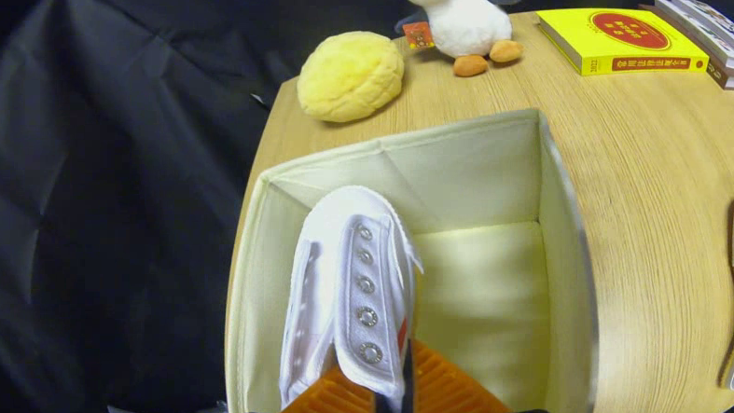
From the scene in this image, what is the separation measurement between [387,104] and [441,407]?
42.6 centimetres

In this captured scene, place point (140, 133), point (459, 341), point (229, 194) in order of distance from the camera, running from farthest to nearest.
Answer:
point (229, 194), point (140, 133), point (459, 341)

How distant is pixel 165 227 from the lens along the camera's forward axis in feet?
2.337

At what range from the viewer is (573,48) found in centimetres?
28.3

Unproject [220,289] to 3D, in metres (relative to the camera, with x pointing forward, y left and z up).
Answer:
(0.830, 0.452, -0.283)

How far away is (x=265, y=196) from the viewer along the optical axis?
0.217 meters

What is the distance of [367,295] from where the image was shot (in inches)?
4.75

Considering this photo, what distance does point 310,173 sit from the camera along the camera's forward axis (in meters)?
0.207

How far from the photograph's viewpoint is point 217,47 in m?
0.670

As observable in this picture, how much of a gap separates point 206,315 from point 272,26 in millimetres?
930

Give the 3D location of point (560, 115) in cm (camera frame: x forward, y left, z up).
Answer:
(29.3, -22.4, 12.7)

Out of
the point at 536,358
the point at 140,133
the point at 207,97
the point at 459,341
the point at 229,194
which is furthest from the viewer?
the point at 229,194

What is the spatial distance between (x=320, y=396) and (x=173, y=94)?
88.2 centimetres

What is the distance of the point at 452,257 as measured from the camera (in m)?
0.273

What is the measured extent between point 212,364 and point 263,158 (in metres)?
0.730

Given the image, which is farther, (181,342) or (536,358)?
(181,342)

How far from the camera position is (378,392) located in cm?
9.0

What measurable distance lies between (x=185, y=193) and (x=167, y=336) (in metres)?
0.465

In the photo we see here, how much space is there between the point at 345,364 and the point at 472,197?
17.2 cm

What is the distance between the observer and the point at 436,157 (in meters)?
0.180

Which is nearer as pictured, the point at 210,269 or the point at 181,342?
the point at 181,342

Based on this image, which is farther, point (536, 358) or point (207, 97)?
point (207, 97)

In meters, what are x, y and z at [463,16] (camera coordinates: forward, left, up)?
(0.314, -0.118, 0.290)
